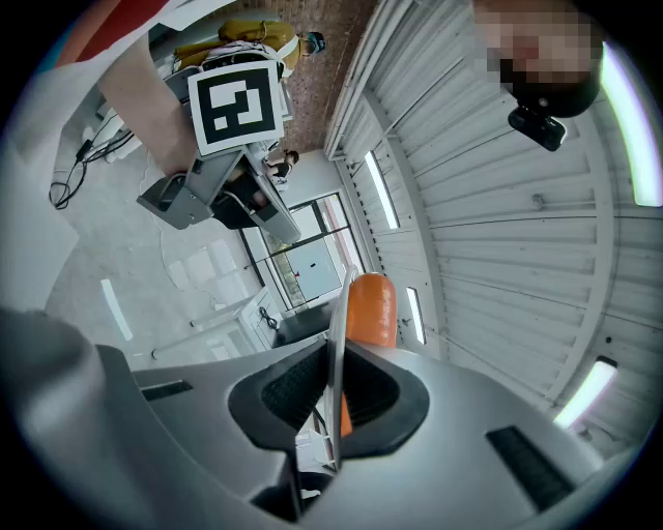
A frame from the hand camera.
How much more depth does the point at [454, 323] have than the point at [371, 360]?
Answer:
2.01m
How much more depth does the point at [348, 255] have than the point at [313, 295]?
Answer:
0.57m
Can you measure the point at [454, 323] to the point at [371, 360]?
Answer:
2.96m
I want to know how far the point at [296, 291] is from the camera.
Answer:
3.55m
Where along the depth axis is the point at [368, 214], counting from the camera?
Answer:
3.58m
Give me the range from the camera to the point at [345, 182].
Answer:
3.58m
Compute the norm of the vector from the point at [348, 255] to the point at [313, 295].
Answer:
1.39m
